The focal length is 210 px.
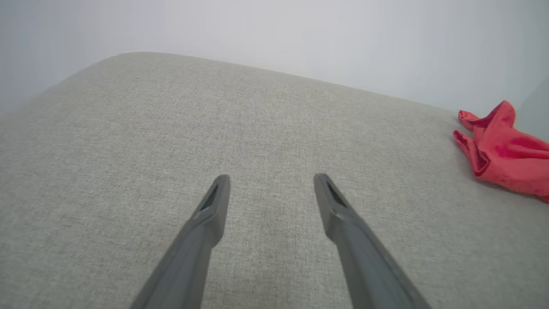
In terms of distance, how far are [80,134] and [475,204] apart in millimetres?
395

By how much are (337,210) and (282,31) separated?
0.495 metres

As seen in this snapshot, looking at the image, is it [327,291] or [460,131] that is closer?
[327,291]

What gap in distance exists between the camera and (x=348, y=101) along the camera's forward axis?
1.064 feet

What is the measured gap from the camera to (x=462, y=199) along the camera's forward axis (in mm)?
204

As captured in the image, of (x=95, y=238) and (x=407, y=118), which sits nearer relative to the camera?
(x=95, y=238)

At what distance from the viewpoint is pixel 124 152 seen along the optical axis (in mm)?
189

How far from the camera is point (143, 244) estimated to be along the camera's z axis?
0.456ft

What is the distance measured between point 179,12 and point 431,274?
59.6 centimetres

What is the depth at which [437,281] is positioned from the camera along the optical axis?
5.85 inches

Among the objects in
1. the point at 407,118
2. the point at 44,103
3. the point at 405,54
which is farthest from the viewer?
the point at 405,54

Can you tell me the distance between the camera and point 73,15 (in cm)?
46.6

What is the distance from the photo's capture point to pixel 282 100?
294 mm

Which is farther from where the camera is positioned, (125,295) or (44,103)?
(44,103)

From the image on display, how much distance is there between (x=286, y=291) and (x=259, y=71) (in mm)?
328

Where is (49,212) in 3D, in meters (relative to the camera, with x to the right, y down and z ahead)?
(-0.160, 0.046, 0.143)

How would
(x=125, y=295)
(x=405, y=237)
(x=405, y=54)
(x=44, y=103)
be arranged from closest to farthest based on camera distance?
(x=125, y=295), (x=405, y=237), (x=44, y=103), (x=405, y=54)

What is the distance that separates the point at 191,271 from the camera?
2.43 inches

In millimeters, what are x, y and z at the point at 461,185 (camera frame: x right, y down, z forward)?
(200, 39, 218)

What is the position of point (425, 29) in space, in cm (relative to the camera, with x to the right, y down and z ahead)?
(34.8, -27.3, 46.9)

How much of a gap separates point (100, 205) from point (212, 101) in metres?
0.162

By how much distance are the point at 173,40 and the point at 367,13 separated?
17.59 inches

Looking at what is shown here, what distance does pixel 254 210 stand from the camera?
0.166 m
